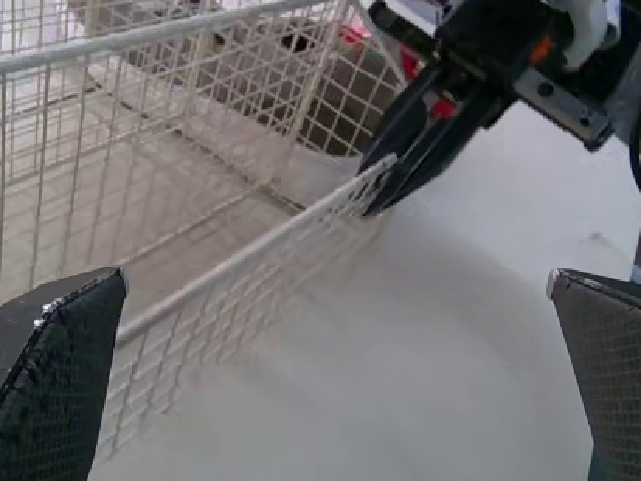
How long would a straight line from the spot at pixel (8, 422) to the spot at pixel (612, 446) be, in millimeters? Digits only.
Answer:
78
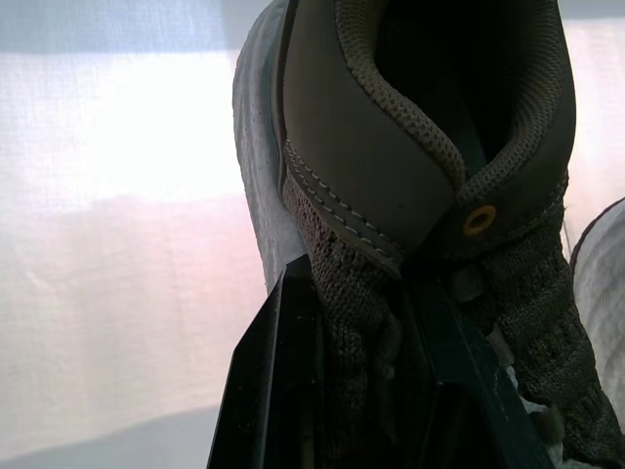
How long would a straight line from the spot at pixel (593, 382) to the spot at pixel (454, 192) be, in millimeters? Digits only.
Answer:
66
